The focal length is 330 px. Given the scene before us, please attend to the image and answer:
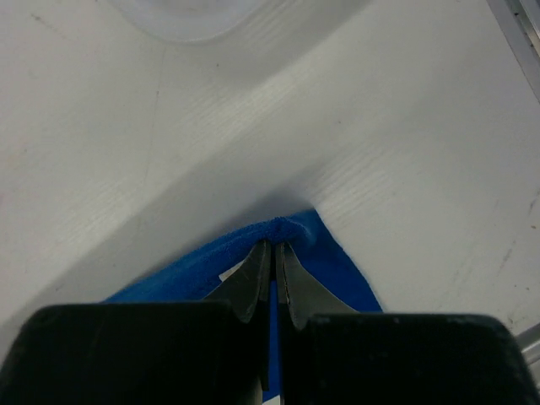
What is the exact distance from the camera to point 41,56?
0.237 meters

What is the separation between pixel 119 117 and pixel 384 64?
0.655ft

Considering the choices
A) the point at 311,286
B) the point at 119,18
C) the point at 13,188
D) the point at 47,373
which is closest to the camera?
the point at 47,373

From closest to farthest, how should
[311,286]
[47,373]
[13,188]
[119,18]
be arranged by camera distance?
[47,373] → [311,286] → [119,18] → [13,188]

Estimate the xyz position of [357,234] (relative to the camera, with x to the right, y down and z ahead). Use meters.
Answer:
(0.065, 0.021, 0.268)

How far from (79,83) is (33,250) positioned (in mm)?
141

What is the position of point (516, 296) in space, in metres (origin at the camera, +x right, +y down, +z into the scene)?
(0.207, 0.076, 0.282)

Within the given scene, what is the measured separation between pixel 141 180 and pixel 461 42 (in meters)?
0.259

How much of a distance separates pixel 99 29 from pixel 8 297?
0.760ft

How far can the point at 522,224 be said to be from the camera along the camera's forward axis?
10.55 inches

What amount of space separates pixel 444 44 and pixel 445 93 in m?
0.034

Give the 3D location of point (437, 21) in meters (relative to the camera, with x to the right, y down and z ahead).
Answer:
(0.115, -0.133, 0.234)

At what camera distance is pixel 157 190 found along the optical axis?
0.850 feet

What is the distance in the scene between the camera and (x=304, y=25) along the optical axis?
0.234 meters

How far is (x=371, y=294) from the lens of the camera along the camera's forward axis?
276 mm

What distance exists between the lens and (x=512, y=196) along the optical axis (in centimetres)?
26.3

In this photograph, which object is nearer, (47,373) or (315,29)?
(47,373)

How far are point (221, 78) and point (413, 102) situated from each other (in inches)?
5.65

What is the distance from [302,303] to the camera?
0.078 m

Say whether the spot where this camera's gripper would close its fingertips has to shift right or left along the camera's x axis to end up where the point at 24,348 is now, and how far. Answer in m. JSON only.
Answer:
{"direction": "left", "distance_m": 0.023}

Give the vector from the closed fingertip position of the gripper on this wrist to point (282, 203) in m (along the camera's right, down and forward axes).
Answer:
(0.006, -0.021, 0.112)

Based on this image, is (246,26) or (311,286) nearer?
(311,286)

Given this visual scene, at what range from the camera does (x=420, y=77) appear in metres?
0.242

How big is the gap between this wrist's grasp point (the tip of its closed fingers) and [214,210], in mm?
124

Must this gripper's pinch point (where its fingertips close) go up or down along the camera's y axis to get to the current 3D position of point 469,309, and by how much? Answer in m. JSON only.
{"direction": "down", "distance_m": 0.070}

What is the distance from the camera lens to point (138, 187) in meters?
0.258

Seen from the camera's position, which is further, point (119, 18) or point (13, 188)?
point (13, 188)
